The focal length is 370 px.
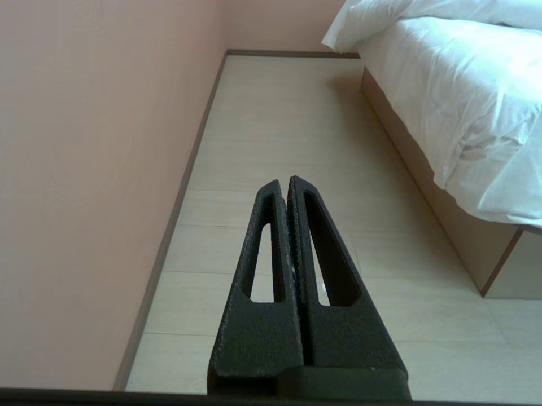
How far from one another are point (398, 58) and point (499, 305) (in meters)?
0.769

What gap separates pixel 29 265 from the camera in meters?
0.422

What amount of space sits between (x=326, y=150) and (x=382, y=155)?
0.237 meters

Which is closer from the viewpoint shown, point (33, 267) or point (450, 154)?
point (33, 267)

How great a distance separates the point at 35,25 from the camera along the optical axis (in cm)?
42.5

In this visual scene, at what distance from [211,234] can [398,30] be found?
88.9 centimetres

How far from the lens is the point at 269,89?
2.171m

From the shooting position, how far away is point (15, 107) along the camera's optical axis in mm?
390

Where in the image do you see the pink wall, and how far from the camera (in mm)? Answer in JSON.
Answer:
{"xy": [32, 169], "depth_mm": 425}

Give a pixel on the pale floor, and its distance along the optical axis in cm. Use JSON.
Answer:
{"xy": [287, 123], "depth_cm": 179.3}

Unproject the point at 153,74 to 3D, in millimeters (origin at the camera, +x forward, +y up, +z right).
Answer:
(911, 324, -295)

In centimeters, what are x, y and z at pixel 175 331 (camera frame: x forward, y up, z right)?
(86.3, -30.7, -23.0)

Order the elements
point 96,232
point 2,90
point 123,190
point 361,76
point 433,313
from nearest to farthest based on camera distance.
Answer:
point 2,90, point 96,232, point 123,190, point 433,313, point 361,76

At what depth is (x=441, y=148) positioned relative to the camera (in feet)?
2.738

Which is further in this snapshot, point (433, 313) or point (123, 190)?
point (433, 313)

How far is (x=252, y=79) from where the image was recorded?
2.287 meters

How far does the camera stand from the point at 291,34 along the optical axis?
2.690 metres

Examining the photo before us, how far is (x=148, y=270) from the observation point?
908 mm

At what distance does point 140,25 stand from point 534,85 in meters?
0.794
